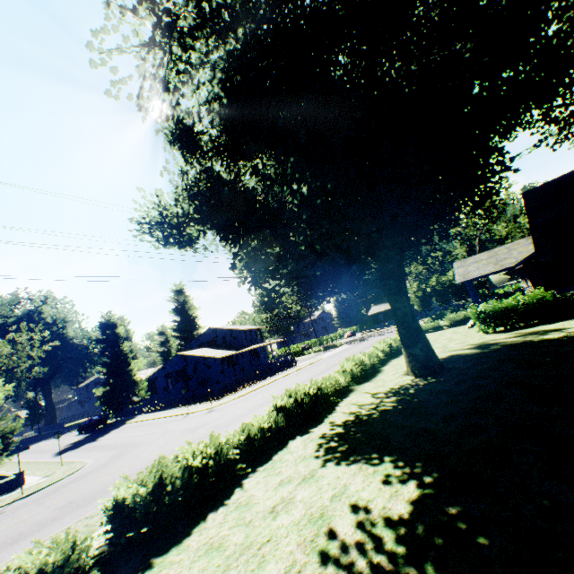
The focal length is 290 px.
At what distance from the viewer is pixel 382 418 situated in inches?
438

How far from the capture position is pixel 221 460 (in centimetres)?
948

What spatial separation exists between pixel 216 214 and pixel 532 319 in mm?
22825

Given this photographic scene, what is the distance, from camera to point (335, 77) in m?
16.9

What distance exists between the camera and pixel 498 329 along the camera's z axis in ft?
74.3

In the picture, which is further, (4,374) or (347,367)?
(4,374)

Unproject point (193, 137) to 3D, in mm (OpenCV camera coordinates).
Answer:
(-3960, -6309, 12125)

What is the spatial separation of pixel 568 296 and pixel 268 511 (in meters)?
23.6

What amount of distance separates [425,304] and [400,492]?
45.4 meters

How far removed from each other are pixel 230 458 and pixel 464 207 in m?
23.1

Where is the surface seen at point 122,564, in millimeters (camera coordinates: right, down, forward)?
(-3871, 6529, 6750)

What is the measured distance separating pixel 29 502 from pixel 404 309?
2140 centimetres

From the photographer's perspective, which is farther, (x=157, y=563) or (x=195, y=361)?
(x=195, y=361)

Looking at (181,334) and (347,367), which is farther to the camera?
(181,334)

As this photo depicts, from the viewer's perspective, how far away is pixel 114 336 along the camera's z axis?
4259 centimetres

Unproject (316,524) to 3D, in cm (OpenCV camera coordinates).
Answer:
(62, 507, 614)

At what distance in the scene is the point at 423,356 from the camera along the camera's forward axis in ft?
51.2

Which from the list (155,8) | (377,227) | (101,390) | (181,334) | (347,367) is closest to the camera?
(155,8)

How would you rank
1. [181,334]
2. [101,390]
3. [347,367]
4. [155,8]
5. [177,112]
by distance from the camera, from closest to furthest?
[155,8]
[177,112]
[347,367]
[101,390]
[181,334]

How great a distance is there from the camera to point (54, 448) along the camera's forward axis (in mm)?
30797

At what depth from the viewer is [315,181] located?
357 inches

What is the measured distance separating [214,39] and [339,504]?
52.9 feet

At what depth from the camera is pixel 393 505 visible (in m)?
6.00
